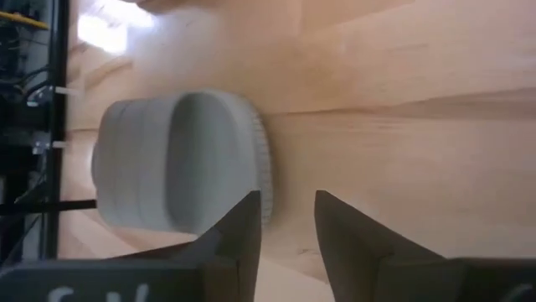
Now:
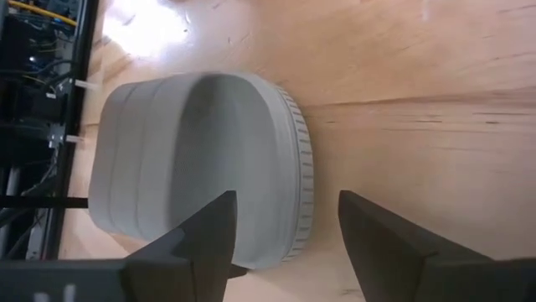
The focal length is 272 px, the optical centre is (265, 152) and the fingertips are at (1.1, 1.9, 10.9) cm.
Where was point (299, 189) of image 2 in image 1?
[260, 181]
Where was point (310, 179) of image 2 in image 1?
[267, 173]
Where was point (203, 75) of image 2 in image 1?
[183, 95]
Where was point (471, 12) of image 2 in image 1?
[371, 48]
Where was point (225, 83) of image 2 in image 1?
[202, 101]
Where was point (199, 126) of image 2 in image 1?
[183, 137]
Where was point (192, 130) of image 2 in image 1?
[177, 141]
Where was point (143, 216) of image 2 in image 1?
[146, 213]
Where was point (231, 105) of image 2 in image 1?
[207, 119]
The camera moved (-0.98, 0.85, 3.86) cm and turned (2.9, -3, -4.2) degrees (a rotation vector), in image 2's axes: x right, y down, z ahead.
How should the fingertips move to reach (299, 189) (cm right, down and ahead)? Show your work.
Match in image 1: (260, 181)
Lens distortion: small
Corrected for the turn = (260, 181) rotated by (-2.9, 3, 4.2) degrees = (272, 195)
Disparity in x = 272 - 299 = -27 px
Pixels from centre = 272 - 265 = 7 px
Depth = (focal length * move right - pixels from centre * move ahead) / disparity = (272 * (-0.98) - 7 * 3.86) / (-27) = (-266.56 - 27.02) / (-27) = -293.58 / (-27) = 10.9 cm
Right of the camera = (x - centre x) * depth / focal length = (299 - 265) * 10.9 / 272 = 1.4 cm
Down from the camera = (y - centre y) * depth / focal length = (189 - 152) * 10.9 / 272 = 1.5 cm
Offset = (right, down, depth) - fingertips = (1.4, 1.5, 10.9) - (1.1, 1.9, 10.9) = (0.3, -0.4, 0.0) cm
If I closed now, would that point be between the fingertips? yes
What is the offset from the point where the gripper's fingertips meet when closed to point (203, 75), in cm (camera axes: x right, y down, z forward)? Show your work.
Match in image 1: (183, 95)
Lens distortion: small
Corrected for the turn = (183, 95) rotated by (-2.9, 3, 4.2) degrees = (203, 105)
Disparity in y = 105 - 75 = 30 px
Pixels from centre = 105 - 152 = -47 px
Depth = (focal length * move down - pixels from centre * move ahead) / disparity = (272 * 0.85 - (-47) * 3.86) / 30 = (231.2 - (-181.42)) / 30 = 412.62 / 30 = 13.8 cm
Right of the camera = (x - centre x) * depth / focal length = (203 - 265) * 13.8 / 272 = -3.1 cm
Down from the camera = (y - centre y) * depth / focal length = (75 - 152) * 13.8 / 272 = -3.9 cm
Offset = (right, down, depth) - fingertips = (-3.1, -3.9, 13.8) - (1.1, 1.9, 10.9) = (-4.2, -5.8, 2.9) cm
If I closed now, would that point be between the fingertips? no
